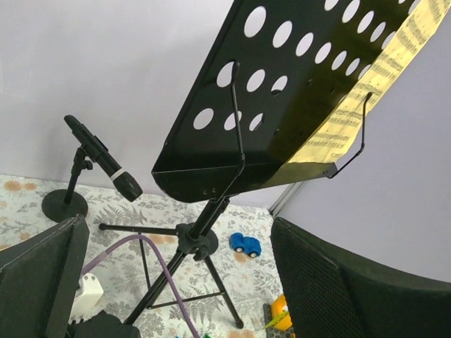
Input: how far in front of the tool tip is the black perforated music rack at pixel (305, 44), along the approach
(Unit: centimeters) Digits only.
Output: 20.4
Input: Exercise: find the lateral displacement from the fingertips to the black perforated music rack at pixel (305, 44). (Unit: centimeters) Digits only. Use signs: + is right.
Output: 11.7
